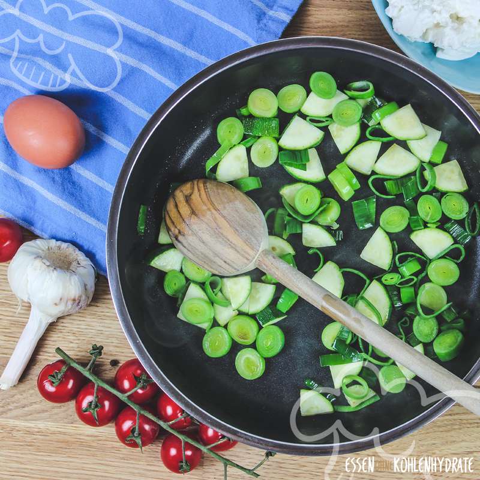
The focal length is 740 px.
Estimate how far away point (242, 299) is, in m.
0.493
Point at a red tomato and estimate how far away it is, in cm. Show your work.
Location: (60, 385)
Edge pixels: (36, 382), (84, 383)
Apparent size = sqrt((84 - 36)**2 + (383 - 382)**2) = 48 px
Real size ~ 3.1 cm
Depth = focal length * real size / apparent size = 740 * 3.1 / 48 = 47.8 cm
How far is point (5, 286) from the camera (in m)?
0.511
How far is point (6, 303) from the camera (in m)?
0.510
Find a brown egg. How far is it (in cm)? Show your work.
Location: (44, 131)
Edge pixels: (7, 107), (80, 155)
Apparent size = sqrt((80 - 7)**2 + (155 - 107)**2) = 87 px
Real size ~ 5.6 cm
Depth = focal length * real size / apparent size = 740 * 5.6 / 87 = 47.6 cm
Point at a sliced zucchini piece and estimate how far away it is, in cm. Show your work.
Location: (194, 294)
Edge pixels: (192, 282), (195, 326)
Apparent size = sqrt((195 - 192)**2 + (326 - 282)**2) = 44 px
Real size ~ 3.0 cm
Depth = focal length * real size / apparent size = 740 * 3.0 / 44 = 50.5 cm
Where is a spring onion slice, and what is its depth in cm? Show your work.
Location: (357, 406)
Edge pixels: (335, 410), (379, 398)
Apparent size = sqrt((379 - 335)**2 + (410 - 398)**2) = 46 px
Real size ~ 3.1 cm
Depth = focal length * real size / apparent size = 740 * 3.1 / 46 = 49.9 cm
